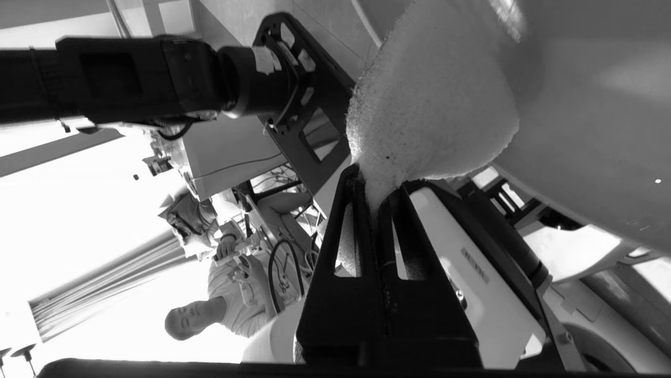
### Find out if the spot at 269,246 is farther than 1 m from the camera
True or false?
true

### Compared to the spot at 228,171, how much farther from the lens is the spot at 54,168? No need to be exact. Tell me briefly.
The spot at 54,168 is farther by 1.4 m.

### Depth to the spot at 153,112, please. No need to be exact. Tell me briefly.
0.3 m from the camera.

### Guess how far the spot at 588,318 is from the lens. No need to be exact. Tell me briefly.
It's 1.1 m away.

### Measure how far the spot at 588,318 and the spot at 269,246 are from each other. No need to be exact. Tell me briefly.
That's roughly 1.4 m.

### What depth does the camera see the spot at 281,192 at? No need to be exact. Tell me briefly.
Estimated at 2.3 m.

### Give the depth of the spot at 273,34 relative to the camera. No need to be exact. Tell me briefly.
About 0.4 m.

